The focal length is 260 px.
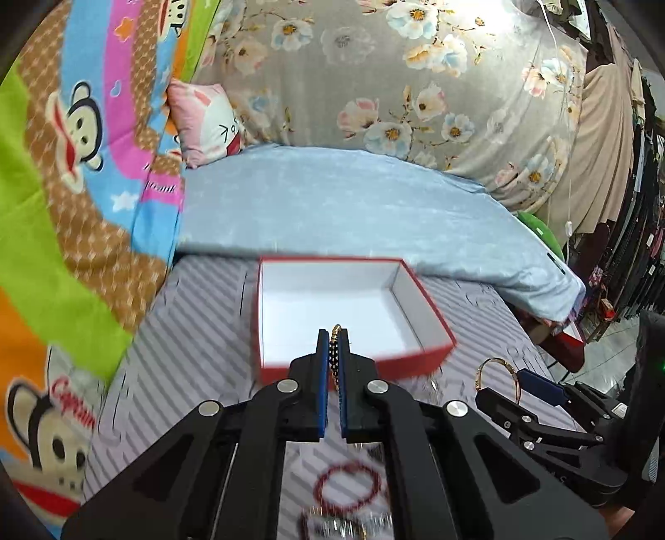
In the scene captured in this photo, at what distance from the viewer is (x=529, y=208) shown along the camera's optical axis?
102.7 centimetres

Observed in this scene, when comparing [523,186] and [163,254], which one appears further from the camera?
[523,186]

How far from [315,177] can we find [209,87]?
619 millimetres

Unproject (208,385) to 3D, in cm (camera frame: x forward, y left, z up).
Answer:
(24.7, 14.3, -13.3)

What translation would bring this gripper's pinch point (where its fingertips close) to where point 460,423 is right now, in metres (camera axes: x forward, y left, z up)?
(-0.076, -0.035, -0.008)

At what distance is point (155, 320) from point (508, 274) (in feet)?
2.335

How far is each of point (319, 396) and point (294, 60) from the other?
45.28 inches

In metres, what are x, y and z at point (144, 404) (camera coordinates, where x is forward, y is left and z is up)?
(0.200, 0.214, -0.153)

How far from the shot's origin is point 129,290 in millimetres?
338

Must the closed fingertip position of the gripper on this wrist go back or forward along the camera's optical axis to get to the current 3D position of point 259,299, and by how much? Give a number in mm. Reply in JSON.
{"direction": "forward", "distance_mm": 170}

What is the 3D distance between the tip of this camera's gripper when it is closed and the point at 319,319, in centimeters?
23.6

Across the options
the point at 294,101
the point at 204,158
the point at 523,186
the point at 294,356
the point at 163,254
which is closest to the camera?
the point at 294,356

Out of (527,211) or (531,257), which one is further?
(527,211)

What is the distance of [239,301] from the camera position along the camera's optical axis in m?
0.366

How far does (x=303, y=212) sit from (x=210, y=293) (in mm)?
283

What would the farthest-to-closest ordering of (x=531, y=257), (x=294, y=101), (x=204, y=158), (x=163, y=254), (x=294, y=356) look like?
(x=294, y=101) → (x=204, y=158) → (x=531, y=257) → (x=163, y=254) → (x=294, y=356)

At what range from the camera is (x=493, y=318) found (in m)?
0.412

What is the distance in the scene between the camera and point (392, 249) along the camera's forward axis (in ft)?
1.612

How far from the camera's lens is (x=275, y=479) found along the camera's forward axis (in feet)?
0.137

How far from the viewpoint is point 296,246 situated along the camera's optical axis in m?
0.449

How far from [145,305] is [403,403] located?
1.385 feet

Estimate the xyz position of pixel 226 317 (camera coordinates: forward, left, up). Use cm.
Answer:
(33.5, 15.0, -6.8)

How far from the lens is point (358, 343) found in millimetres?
338

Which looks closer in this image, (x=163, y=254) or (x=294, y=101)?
(x=163, y=254)

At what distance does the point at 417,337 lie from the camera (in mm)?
359

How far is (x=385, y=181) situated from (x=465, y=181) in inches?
20.37

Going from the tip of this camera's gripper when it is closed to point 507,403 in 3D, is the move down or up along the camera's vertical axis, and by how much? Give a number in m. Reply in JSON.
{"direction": "down", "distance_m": 0.055}
